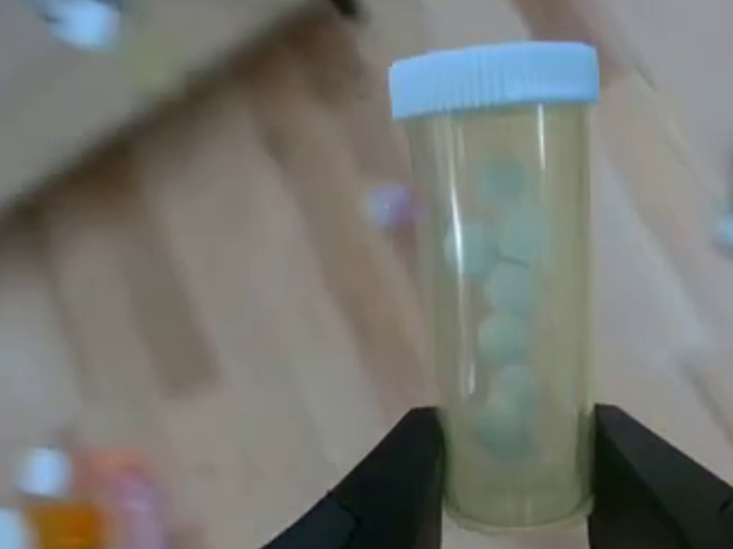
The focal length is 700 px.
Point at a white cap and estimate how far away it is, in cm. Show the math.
Pixel: (494, 80)
Opposite edges: (391, 86), (595, 69)
Apparent size = sqrt((595 - 391)**2 + (86 - 69)**2) = 205 px
Physical size ~ 2.6 cm
Depth = focal length * physical size / apparent size = 700 * 2.6 / 205 = 8.9 cm
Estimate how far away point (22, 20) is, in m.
0.46
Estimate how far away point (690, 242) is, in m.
0.35
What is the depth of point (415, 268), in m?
0.40
